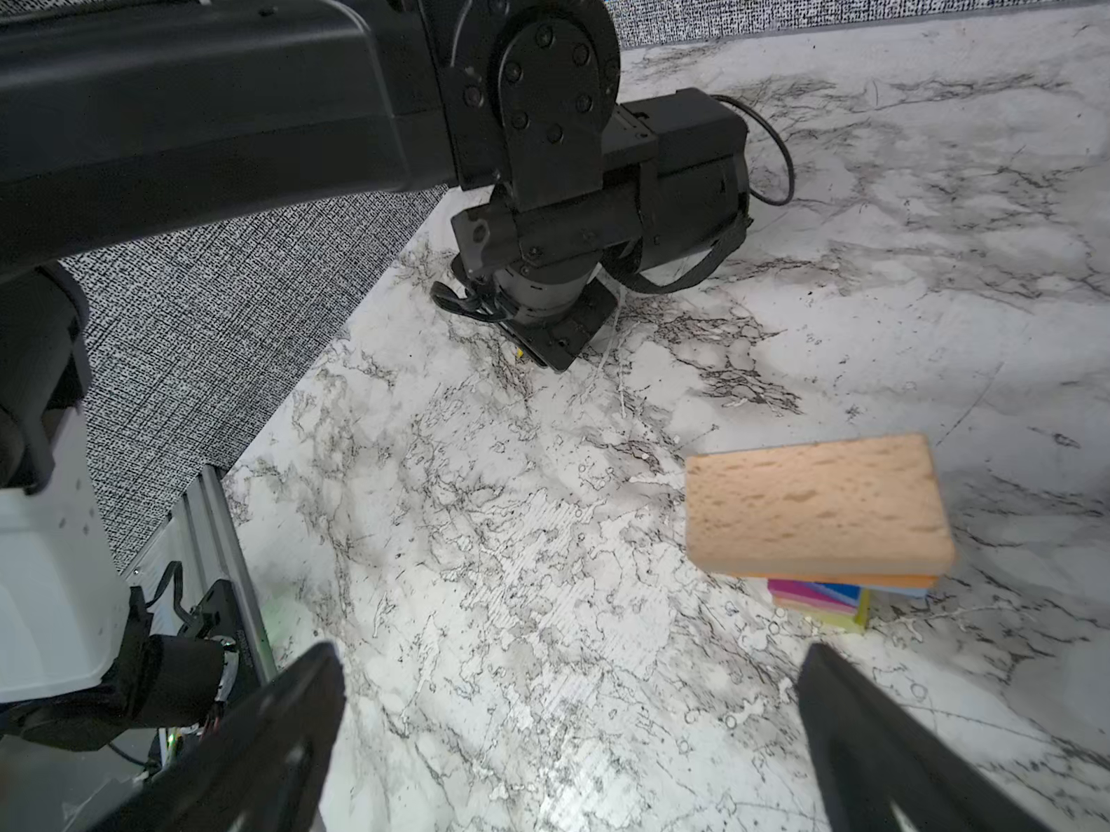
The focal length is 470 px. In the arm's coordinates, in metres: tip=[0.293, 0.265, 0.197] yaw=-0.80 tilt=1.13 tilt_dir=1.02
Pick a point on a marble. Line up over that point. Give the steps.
Marble: pixel (1000, 287)
Where the gripper would land: (744, 713)
Gap right in the picture ≈ 0.178 m
Gap up in the picture ≈ 0.181 m
Picture right, in the arm's axes = (cos(yaw), sin(yaw)) = (cos(-0.80), sin(-0.80)) = (0.697, -0.717)
Picture up, in the arm's axes = (-sin(yaw), cos(yaw)) = (0.717, 0.697)
Move = gap right × picture right + gap up × picture up = 0.178 × (0.697, -0.717) + 0.181 × (0.717, 0.697) = (0.254, -0.001) m
New position = tip + move = (0.293, 0.265) + (0.254, -0.001) = (0.547, 0.264) m
Length of the move = √(0.254² + (-0.001)²) = 0.254 m
Lined up to begin with (within 0.02 m)? 0.254 ≥ 0.02, so no
